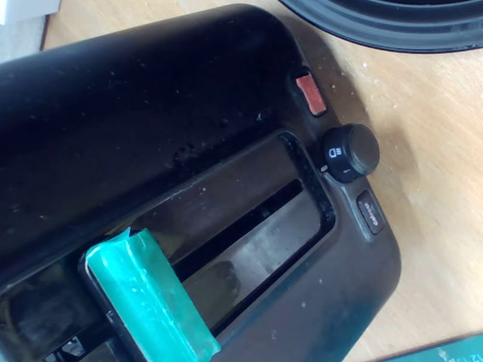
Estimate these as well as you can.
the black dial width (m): 0.04
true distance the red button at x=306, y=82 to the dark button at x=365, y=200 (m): 0.09
